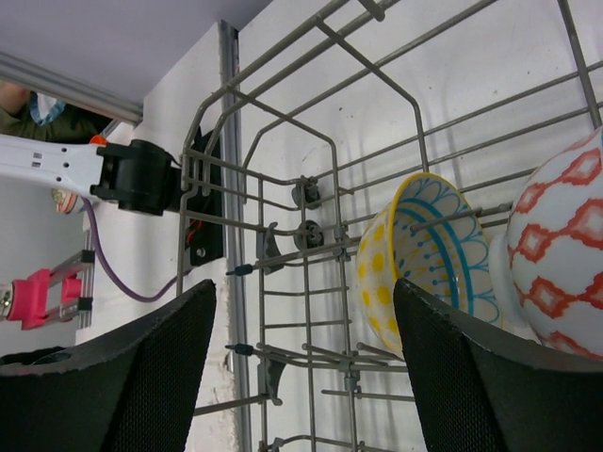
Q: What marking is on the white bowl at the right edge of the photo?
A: A red pattern
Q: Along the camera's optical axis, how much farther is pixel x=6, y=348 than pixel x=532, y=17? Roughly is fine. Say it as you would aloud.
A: one hundred thirty-five centimetres
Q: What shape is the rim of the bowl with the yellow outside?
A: Round
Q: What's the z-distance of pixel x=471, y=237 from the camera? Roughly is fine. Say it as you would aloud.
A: twenty-five centimetres
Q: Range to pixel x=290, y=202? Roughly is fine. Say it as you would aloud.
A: forty-four centimetres
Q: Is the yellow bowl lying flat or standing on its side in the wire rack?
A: Standing on its side
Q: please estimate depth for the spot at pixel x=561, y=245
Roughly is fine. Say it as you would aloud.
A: twelve centimetres
